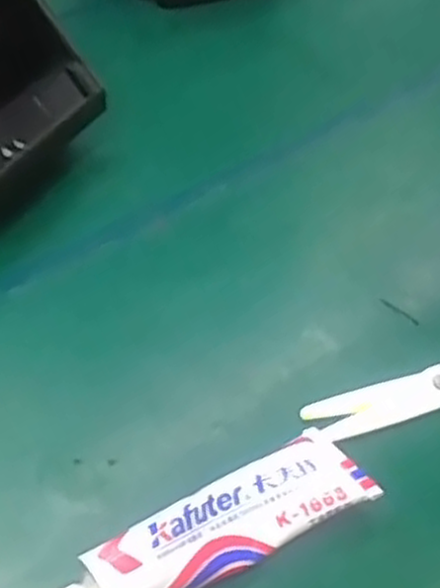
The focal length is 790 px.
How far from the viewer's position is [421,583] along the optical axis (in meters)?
0.330

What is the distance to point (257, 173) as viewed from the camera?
1.797 ft

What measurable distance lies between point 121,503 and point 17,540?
0.164ft

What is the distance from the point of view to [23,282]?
0.474m

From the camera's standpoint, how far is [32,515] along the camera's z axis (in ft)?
1.166

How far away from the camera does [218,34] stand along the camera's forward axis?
73.6 centimetres

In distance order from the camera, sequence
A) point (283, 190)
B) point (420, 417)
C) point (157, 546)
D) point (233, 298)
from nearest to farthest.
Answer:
point (157, 546), point (420, 417), point (233, 298), point (283, 190)

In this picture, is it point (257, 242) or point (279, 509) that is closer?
point (279, 509)

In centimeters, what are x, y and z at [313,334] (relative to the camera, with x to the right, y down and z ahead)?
(5.2, 2.3, 44.1)

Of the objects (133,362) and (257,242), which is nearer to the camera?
(133,362)

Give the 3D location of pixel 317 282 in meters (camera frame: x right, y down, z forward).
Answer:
(0.058, -0.006, 0.475)

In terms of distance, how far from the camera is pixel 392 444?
372 mm

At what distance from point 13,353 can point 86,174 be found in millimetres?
172

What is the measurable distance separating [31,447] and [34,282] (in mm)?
124

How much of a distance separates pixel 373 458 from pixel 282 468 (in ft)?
0.156

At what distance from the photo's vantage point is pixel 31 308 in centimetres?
45.6

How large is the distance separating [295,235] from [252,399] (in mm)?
140

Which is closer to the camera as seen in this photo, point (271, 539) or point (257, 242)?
point (271, 539)

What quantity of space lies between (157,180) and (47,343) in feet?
0.548

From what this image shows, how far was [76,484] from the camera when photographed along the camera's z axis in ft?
1.211

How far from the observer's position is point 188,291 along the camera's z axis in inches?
18.19

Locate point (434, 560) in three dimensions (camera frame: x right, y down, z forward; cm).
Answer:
(9.4, 11.6, 33.7)

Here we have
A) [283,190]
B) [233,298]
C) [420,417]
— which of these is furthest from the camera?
[283,190]
